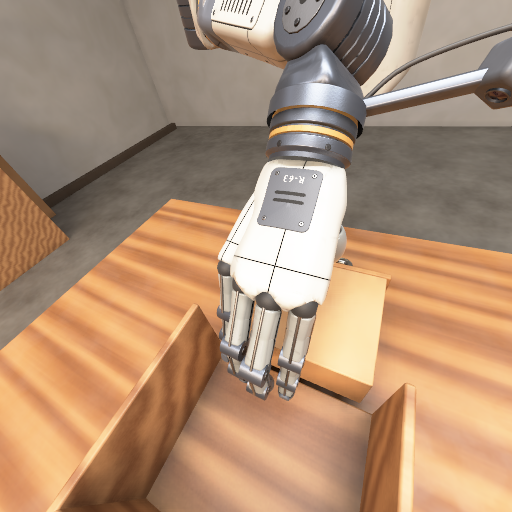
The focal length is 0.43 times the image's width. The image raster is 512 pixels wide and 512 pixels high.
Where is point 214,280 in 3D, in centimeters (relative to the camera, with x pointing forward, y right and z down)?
(39.0, -6.9, 4.1)

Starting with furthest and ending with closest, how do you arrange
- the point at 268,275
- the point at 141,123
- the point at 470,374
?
the point at 141,123
the point at 470,374
the point at 268,275

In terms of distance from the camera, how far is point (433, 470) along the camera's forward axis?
0.673 feet

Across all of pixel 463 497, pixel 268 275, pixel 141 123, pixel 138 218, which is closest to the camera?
pixel 268 275

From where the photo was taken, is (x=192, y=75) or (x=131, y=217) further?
(x=192, y=75)

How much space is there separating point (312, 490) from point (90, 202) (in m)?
2.76

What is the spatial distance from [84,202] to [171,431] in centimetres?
271.9

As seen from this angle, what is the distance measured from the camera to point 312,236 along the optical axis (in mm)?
136

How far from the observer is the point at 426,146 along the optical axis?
2.06 meters

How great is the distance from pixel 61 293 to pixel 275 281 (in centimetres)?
185.2

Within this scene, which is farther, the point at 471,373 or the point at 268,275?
the point at 471,373

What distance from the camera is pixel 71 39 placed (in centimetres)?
236.4

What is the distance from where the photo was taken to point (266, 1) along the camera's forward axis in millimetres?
168

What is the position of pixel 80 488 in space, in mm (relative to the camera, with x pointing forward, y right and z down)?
(144, -108, 143)

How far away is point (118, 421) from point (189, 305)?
20.6 centimetres

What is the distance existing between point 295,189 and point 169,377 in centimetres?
18.3

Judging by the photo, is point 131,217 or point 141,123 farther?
point 141,123

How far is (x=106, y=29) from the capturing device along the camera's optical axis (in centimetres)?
261.5

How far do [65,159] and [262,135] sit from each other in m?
2.19

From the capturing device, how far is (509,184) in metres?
1.56

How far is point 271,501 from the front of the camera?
7.73 inches

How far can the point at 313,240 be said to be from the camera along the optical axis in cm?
13.6

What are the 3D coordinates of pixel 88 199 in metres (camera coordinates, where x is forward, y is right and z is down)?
(2.338, -1.667, -0.562)
